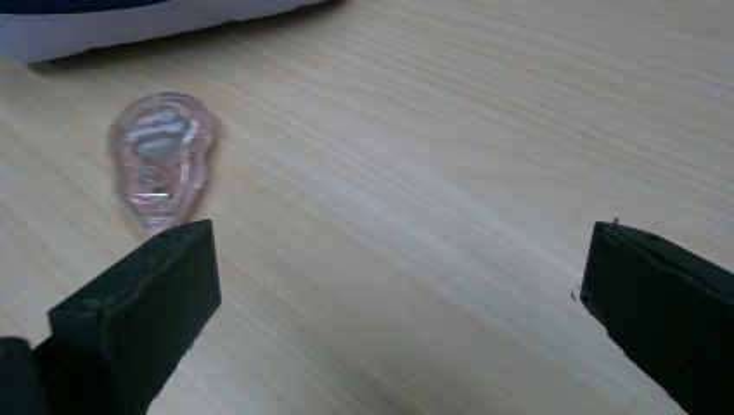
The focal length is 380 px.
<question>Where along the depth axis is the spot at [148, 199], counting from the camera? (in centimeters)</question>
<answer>18.0 cm</answer>
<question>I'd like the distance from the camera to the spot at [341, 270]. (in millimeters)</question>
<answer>157 mm</answer>
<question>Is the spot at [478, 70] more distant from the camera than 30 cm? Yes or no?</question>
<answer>No</answer>
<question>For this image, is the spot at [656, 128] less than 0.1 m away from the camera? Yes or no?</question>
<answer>No</answer>
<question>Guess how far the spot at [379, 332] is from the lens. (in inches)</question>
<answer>5.7 in</answer>
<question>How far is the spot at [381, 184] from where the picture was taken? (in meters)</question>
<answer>0.178 m</answer>
